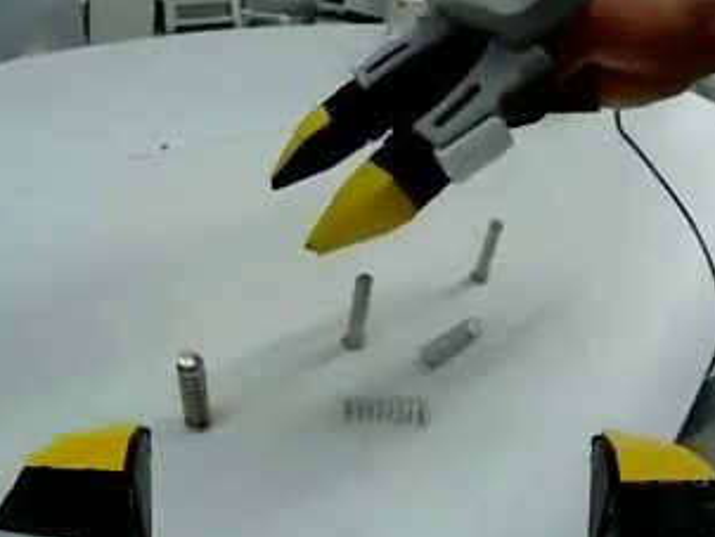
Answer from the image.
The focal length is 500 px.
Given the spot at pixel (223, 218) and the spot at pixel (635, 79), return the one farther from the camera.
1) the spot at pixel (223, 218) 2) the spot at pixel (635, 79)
1
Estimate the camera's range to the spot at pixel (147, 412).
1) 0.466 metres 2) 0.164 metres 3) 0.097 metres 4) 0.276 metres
4
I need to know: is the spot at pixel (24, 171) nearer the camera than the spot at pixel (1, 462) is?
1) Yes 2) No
2
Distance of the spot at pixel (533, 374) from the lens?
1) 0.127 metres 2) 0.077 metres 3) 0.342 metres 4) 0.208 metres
3
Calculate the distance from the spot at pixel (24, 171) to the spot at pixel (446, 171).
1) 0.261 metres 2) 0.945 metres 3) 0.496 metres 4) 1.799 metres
3
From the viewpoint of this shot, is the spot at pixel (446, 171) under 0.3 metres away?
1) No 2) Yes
2
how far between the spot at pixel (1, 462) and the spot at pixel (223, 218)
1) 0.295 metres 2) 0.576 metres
1
